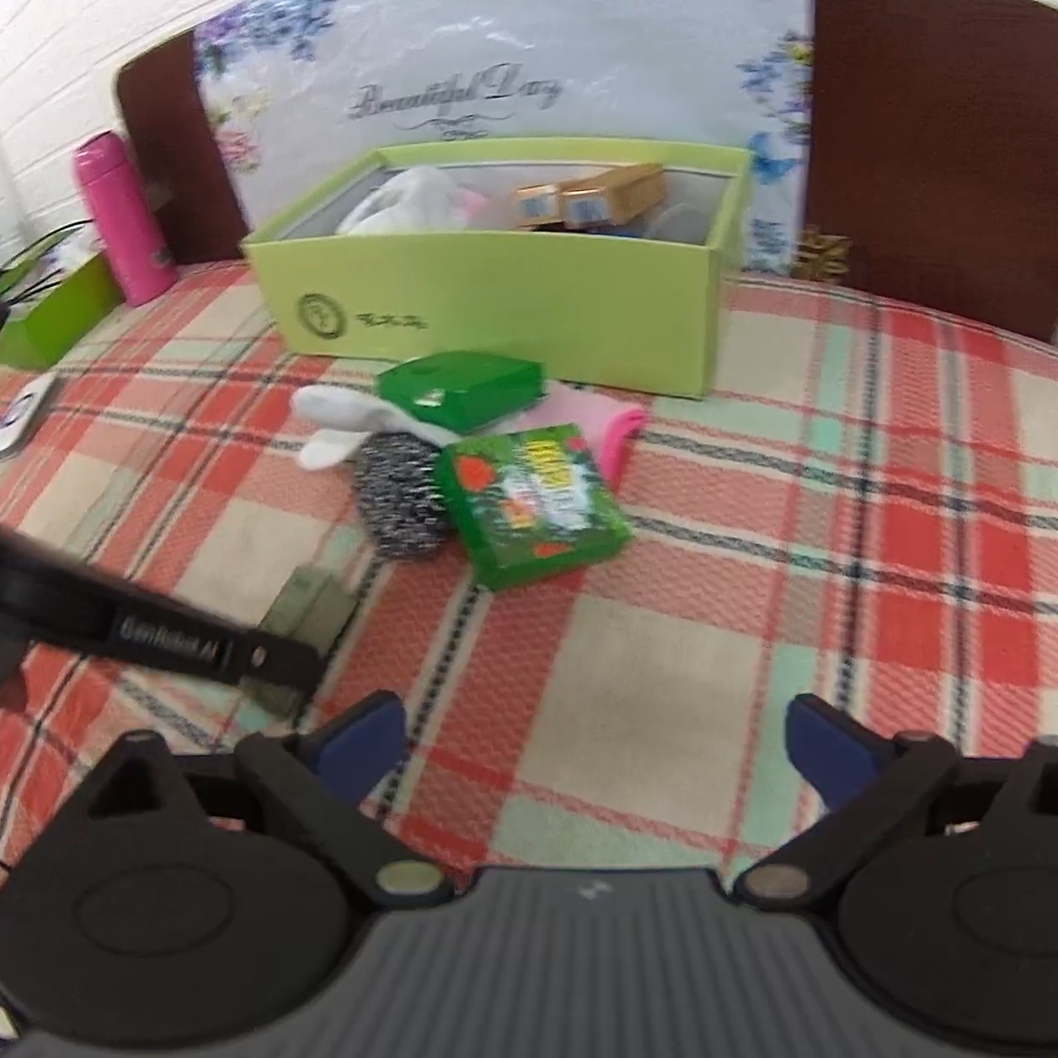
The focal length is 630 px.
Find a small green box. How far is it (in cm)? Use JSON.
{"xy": [531, 507], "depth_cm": 24.1}
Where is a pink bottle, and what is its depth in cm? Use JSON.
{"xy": [125, 241], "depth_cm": 43.6}
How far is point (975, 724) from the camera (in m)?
0.204
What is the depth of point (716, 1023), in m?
0.040
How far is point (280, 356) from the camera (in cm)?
37.3
